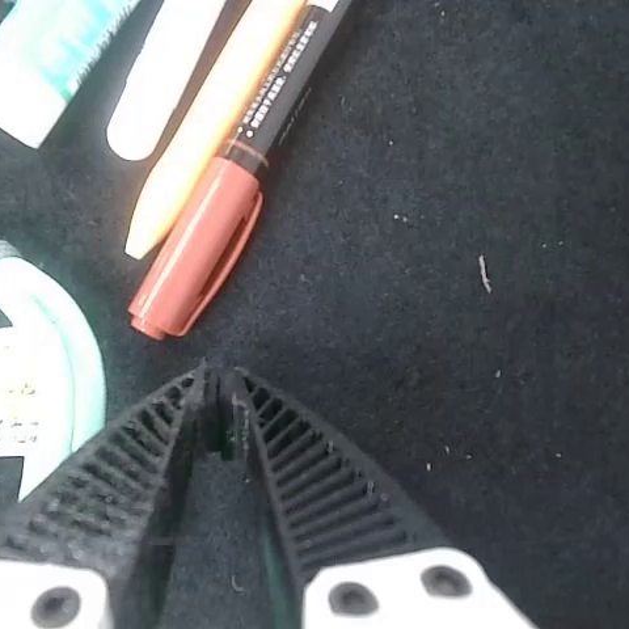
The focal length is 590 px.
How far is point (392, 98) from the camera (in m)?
0.138
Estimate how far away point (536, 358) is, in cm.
13.2
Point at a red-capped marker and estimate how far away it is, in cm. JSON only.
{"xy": [195, 256], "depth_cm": 12.9}
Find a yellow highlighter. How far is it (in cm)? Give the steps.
Position in the image: (222, 118)
Edge pixels: (187, 110), (229, 134)
Size in the image = sqrt((229 - 187)^2 + (134 - 110)^2) = 48 px
Real size: about 1.1 cm
Distance from the camera = focal length * real size / size in the image = 590 * 1.1 / 48 = 13.5 cm
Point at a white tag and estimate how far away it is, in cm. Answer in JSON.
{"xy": [3, 413], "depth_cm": 13.9}
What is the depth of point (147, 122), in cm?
13.6
